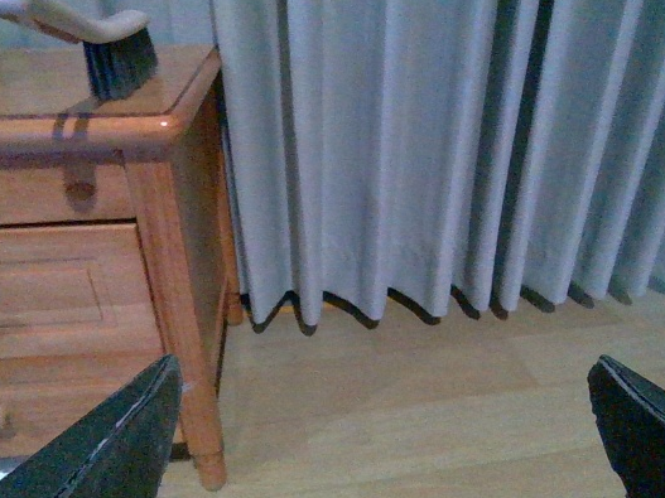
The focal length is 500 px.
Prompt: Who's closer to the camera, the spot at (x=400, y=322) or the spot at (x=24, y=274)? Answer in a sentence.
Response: When the spot at (x=400, y=322) and the spot at (x=24, y=274) are compared by distance to the camera, the closer is the spot at (x=24, y=274).

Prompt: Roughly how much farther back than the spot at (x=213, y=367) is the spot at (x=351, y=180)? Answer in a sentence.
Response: Along the viewing axis, the spot at (x=351, y=180) lies beyond the spot at (x=213, y=367) by 22.2 centimetres.

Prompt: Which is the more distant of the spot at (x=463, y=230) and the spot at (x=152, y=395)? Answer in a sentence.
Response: In this photo, of the spot at (x=463, y=230) and the spot at (x=152, y=395), the more distant one is the spot at (x=463, y=230).

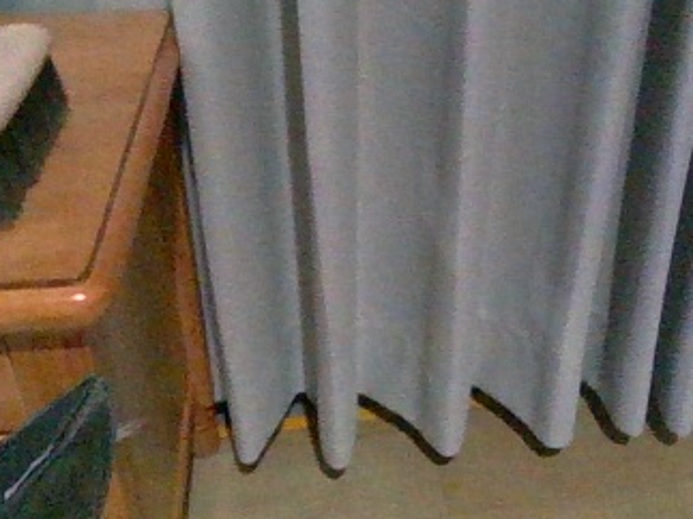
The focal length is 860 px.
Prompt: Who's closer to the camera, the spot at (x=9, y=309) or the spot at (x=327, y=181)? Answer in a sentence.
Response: When the spot at (x=9, y=309) and the spot at (x=327, y=181) are compared by distance to the camera, the closer is the spot at (x=9, y=309).

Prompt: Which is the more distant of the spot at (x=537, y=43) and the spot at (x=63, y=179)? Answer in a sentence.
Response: In this photo, of the spot at (x=537, y=43) and the spot at (x=63, y=179), the more distant one is the spot at (x=537, y=43).

